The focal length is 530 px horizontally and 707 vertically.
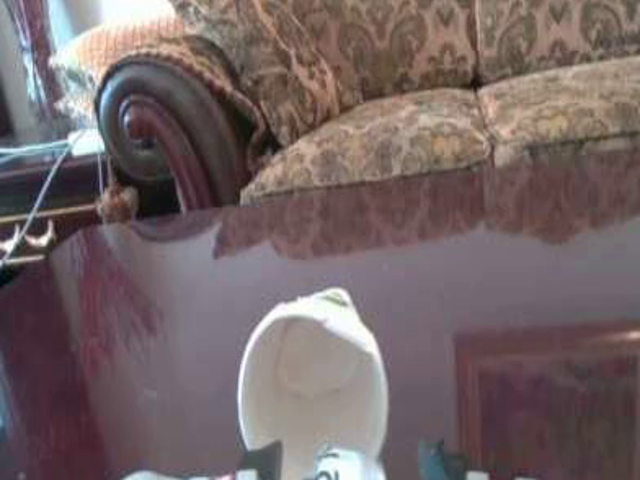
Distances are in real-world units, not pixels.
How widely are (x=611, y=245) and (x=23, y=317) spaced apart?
597 millimetres

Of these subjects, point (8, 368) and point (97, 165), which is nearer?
point (8, 368)

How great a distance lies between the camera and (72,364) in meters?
0.464

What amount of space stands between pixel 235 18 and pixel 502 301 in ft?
3.415

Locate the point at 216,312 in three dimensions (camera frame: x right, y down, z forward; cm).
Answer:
(-10.1, 5.3, 51.0)

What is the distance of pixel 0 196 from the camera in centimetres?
144.7

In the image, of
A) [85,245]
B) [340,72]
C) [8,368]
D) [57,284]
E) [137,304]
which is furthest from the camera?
[340,72]

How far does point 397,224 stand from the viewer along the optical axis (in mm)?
629

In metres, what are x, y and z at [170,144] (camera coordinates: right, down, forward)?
(-0.340, -0.161, 1.218)

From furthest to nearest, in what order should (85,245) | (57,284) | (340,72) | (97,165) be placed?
1. (340,72)
2. (97,165)
3. (85,245)
4. (57,284)

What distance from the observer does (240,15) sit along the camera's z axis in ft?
4.334

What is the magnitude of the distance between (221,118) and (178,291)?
0.705 m

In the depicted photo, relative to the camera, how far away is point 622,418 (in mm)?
305

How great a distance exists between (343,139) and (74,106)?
1.044m

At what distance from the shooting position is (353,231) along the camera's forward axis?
0.633 metres

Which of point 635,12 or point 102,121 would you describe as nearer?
point 102,121

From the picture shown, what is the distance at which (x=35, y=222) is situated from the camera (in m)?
1.453

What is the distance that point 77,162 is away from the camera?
1.383m

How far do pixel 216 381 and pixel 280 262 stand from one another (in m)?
0.197

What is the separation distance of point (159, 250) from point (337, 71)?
1094mm

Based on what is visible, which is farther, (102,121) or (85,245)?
(102,121)

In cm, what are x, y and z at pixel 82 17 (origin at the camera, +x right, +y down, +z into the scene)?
(-96.5, -67.5, 219.8)

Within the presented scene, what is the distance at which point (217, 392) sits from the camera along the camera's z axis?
397 mm
